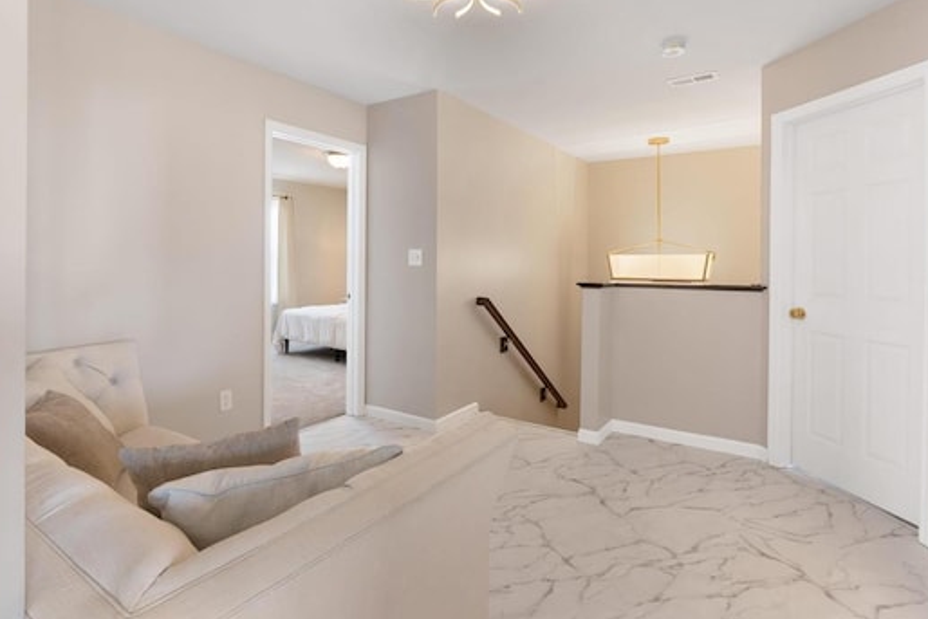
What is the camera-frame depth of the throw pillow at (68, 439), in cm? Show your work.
Edge pixels: (27, 406), (124, 468)
Real size across the view ≈ 33.3 cm
Size in the image = √((124 - 27)² + (468 - 406)²) = 115 px
Focal length ≈ 490 px
Distance = focal length × real size / size in the image = 490 × 33.3 / 115 = 141.9 cm
